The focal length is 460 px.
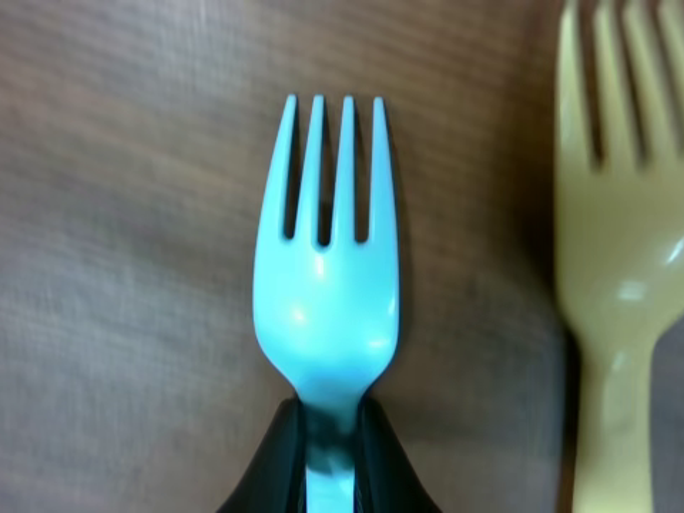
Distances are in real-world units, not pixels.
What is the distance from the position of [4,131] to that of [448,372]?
98mm

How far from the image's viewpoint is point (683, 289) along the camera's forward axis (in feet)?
0.246

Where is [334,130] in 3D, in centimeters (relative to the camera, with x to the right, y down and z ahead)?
(-0.1, -2.2, 8.1)

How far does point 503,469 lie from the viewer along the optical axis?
4.02 inches

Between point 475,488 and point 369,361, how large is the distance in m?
0.044

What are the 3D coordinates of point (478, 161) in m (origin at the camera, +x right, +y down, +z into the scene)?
(0.024, -0.017, 0.082)

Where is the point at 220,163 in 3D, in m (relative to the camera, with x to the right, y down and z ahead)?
(-0.022, -0.017, 0.085)

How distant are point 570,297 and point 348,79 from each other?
0.053 m

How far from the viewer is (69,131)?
8.4 centimetres

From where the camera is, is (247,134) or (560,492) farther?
(560,492)

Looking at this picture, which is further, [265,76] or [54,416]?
[54,416]

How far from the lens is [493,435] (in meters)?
0.100

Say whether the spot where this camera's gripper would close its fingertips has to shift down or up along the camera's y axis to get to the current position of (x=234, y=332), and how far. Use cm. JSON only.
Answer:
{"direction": "up", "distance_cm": 1.8}

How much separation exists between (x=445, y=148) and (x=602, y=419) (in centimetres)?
6.0

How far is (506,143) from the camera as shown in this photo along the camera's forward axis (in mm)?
81

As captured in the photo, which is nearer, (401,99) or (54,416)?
(401,99)

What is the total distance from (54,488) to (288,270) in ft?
0.281

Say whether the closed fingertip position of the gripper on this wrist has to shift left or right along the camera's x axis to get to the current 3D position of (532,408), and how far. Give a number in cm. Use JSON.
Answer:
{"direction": "right", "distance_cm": 4.2}

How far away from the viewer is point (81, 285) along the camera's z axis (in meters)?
0.094

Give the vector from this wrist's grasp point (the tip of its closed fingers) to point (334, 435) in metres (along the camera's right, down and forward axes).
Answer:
(0.001, 0.002, -0.003)

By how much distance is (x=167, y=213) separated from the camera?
0.088 metres

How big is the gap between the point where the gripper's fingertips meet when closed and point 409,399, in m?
0.017

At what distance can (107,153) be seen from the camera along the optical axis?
85mm

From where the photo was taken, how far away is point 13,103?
3.27 inches

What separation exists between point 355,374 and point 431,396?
20mm
